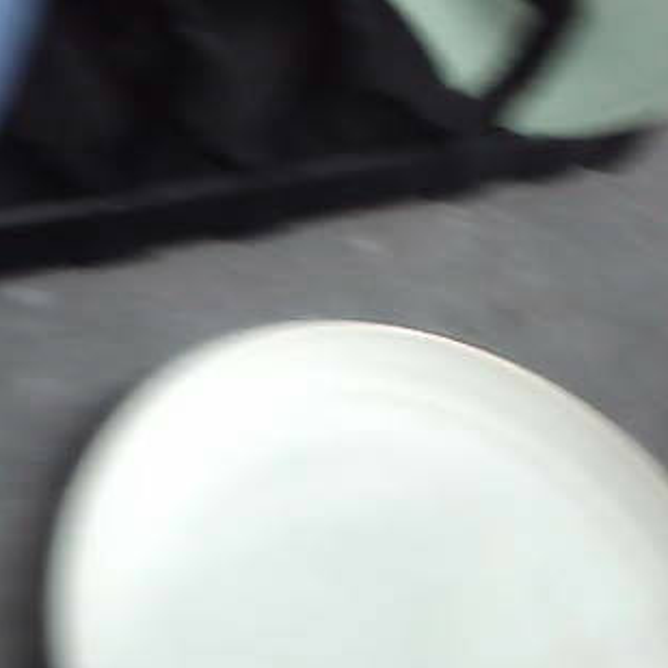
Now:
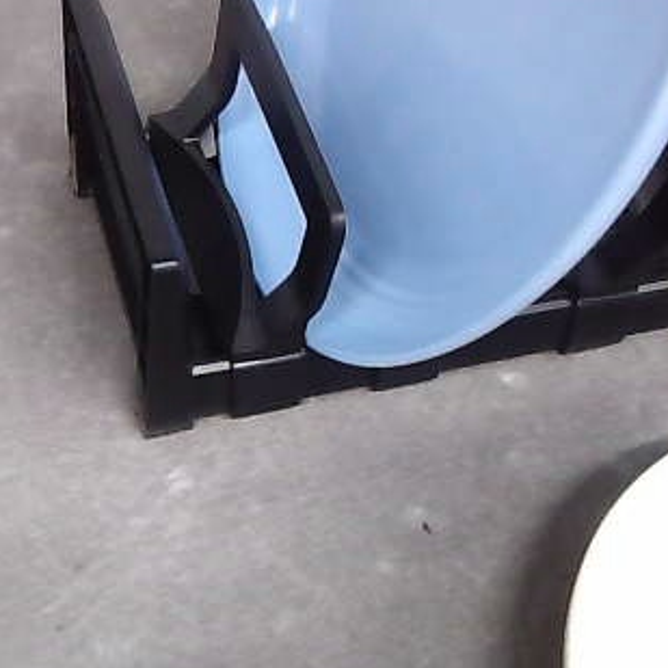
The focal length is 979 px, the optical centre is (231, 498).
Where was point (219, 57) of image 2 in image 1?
out of view
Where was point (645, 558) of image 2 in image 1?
[156, 481]
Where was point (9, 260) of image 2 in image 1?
out of view
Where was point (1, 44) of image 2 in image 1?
out of view
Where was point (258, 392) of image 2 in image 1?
out of view
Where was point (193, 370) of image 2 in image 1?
out of view
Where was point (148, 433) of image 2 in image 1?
out of view
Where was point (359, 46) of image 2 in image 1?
out of view
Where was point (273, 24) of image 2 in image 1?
out of view
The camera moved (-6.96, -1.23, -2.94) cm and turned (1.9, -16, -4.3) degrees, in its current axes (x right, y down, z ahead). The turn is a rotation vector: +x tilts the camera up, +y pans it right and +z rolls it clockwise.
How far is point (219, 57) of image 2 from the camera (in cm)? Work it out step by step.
Same point in image 1: out of view, so can't triangulate
Estimated depth ≈ 33.6 cm
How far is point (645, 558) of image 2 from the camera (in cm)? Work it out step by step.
Same point in image 1: (156, 481)
Lens distortion: small
Corrected for the turn = (156, 481) rotated by (-1.9, 16, 4.3) degrees = (432, 518)
Parallax in x = 432 − 645 = -213 px
Pixels from centre = 432 − 231 = 201 px
Depth = (focal length × move right − pixels from centre × move ahead) ÷ parallax = (979 × (-6.96) − 201 × (-2.94)) ÷ (-213) = (-6813.84 − (-590.94)) ÷ (-213) = -6222.9 ÷ (-213) = 29.2 cm
